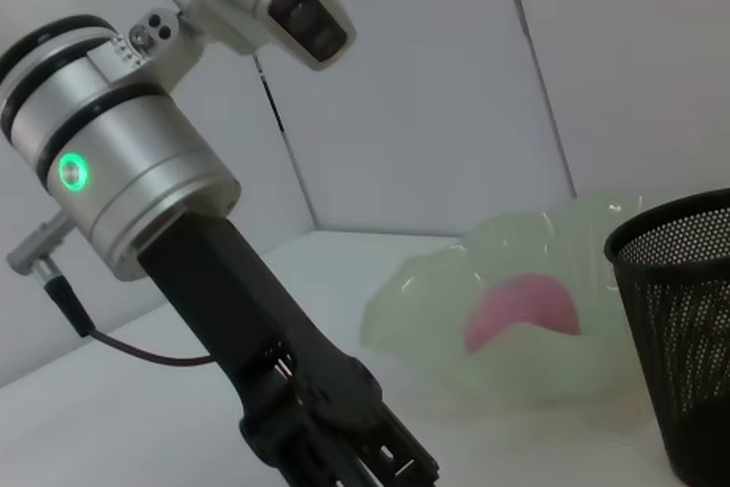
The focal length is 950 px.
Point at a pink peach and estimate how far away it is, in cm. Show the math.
Pixel: (526, 310)
Endpoints: (470, 317), (573, 300)
Size in the image = √((573 - 470)² + (317 - 300)²) = 104 px
Actual size ≈ 6.0 cm
Depth = focal length × actual size / size in the image = 950 × 6.0 / 104 = 54.8 cm
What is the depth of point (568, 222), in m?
0.64
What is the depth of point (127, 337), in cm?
93.1
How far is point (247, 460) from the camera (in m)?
0.59
